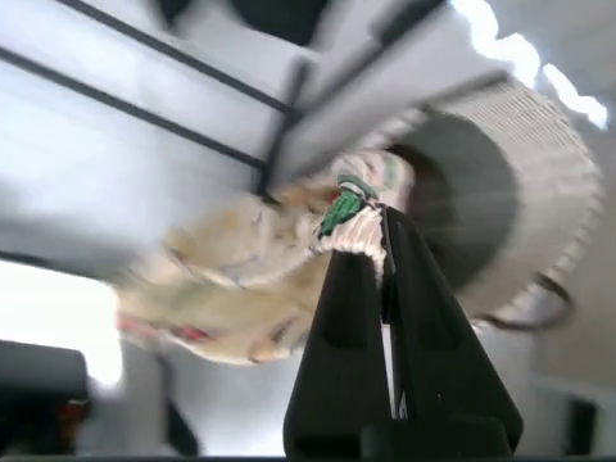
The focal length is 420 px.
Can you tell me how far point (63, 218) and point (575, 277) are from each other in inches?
49.17

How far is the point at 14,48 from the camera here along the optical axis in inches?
29.14

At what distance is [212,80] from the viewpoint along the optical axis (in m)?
0.869

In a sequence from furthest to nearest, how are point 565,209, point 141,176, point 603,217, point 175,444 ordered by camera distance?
point 603,217 > point 141,176 > point 565,209 > point 175,444

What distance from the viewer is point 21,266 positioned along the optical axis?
20.41 inches

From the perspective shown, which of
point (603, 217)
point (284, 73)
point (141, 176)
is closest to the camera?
point (141, 176)

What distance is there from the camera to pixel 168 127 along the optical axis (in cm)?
82.8

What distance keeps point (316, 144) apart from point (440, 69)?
1.495 feet

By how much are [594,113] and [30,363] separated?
159.0 cm

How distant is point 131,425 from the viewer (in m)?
0.554

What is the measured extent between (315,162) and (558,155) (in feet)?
1.621

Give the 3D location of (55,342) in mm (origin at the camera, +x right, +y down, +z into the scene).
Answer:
(-304, 135, 524)

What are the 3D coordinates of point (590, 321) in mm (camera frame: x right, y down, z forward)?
(757, 242, 1046)

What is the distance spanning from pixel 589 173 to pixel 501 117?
0.600 ft

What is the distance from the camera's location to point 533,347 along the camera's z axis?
3.833 ft

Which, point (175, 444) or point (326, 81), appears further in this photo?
point (326, 81)

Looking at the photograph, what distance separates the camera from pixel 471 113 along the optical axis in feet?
2.266

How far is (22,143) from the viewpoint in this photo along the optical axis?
0.737 metres

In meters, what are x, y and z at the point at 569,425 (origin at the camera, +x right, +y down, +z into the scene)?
(0.799, 0.596, 1.198)

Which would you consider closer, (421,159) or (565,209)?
(565,209)

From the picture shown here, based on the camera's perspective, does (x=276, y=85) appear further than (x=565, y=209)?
Yes

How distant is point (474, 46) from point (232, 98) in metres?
0.747

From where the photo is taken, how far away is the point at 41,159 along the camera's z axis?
0.746 metres
